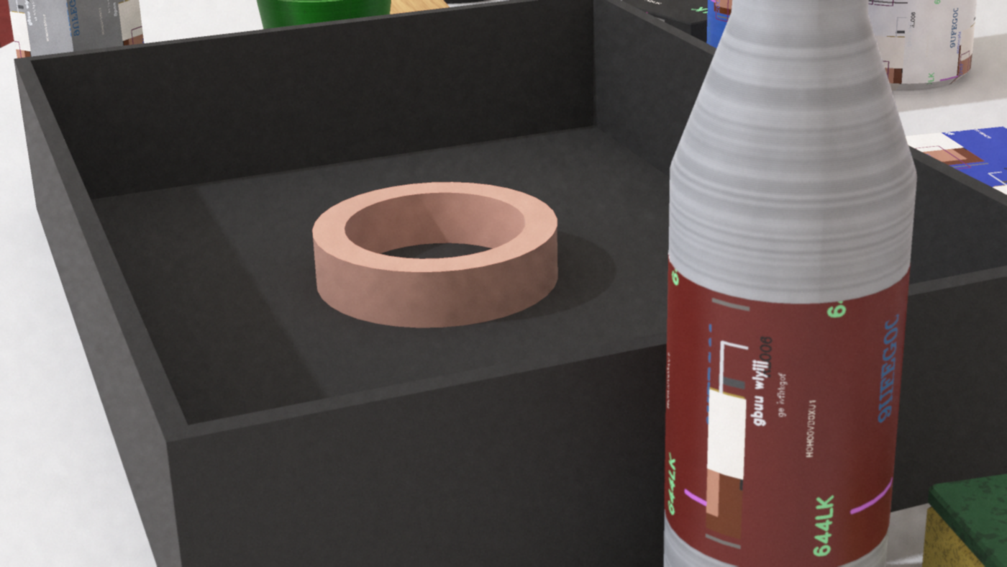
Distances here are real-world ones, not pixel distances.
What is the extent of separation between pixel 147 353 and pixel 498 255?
0.212 metres

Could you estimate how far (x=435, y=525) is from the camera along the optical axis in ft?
1.469

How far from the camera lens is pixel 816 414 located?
1.284 feet

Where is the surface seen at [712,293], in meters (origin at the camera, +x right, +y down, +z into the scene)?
(0.050, 0.002, 0.388)

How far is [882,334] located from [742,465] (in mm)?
47

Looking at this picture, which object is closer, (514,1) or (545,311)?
(545,311)

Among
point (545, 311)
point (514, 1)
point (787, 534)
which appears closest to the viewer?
point (787, 534)

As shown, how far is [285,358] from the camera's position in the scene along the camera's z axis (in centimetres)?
61.6

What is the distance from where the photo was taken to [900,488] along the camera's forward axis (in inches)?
19.95

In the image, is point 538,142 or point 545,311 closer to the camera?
point 545,311

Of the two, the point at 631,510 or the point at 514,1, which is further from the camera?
the point at 514,1

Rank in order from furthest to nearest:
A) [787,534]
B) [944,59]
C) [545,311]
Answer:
[944,59], [545,311], [787,534]

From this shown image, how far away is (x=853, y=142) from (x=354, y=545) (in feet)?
0.572

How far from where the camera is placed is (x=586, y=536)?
46.8cm

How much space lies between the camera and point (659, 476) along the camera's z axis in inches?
18.51

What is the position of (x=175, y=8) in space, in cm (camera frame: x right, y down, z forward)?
(-23.5, -19.7, 115.2)

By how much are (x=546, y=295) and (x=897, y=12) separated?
0.348 m

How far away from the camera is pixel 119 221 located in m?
0.754

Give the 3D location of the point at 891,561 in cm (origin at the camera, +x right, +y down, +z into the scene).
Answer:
(11.7, 8.4, 48.4)

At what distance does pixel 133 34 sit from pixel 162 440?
0.477 metres

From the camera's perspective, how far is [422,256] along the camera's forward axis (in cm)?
70.6

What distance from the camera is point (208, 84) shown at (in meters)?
0.784

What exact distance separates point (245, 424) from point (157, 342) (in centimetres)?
22.6
